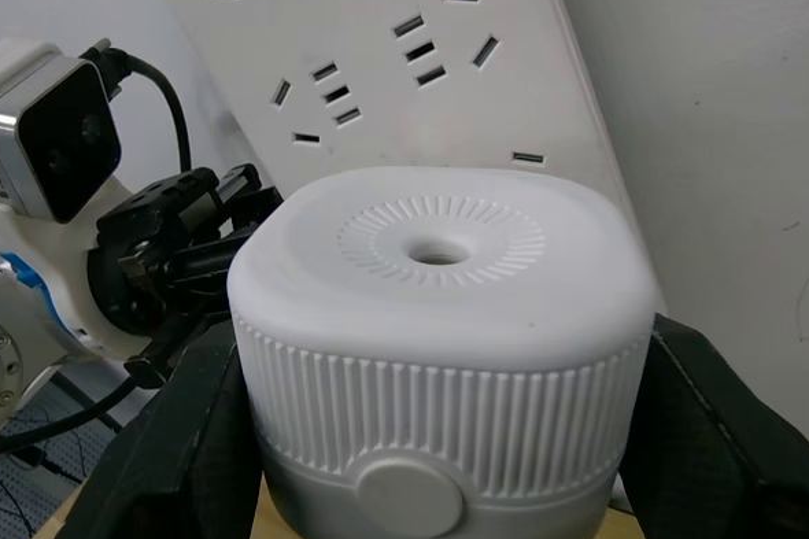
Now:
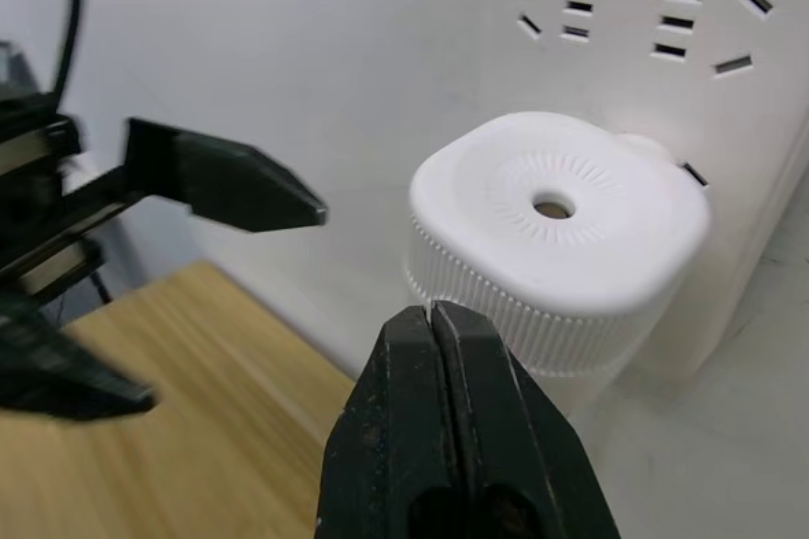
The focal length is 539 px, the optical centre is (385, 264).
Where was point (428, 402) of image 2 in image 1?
on the gripper
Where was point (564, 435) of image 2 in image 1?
on the gripper
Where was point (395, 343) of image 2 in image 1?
on the gripper
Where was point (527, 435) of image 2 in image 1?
on the gripper
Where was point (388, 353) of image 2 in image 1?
on the gripper
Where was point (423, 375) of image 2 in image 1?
on the gripper
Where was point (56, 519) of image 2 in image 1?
out of view
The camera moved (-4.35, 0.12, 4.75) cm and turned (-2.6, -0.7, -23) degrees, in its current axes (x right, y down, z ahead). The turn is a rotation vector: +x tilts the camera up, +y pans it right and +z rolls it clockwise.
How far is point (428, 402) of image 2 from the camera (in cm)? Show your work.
Match in image 1: it moves with the camera, so can't triangulate
Estimated depth: about 6.8 cm
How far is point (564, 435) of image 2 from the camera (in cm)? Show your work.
Match in image 1: it moves with the camera, so can't triangulate
Estimated depth: about 6.7 cm
